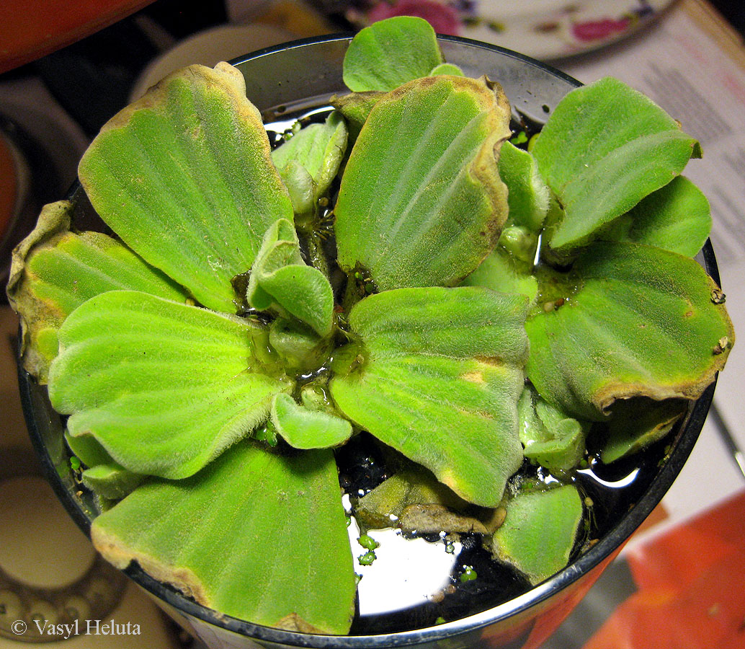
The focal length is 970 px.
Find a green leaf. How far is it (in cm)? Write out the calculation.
Pixel: (247, 536)
Edges: (100, 515), (350, 558)
Size in pixels = sqrt((350 - 100)**2 + (558 - 515)**2) = 254 px
Physical size ~ 4.0 cm
Distance = focal length * physical size / size in pixels = 970 * 4.0 / 254 = 15.3 cm
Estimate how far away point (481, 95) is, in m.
0.156
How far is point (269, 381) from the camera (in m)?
0.164
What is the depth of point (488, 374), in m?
0.153
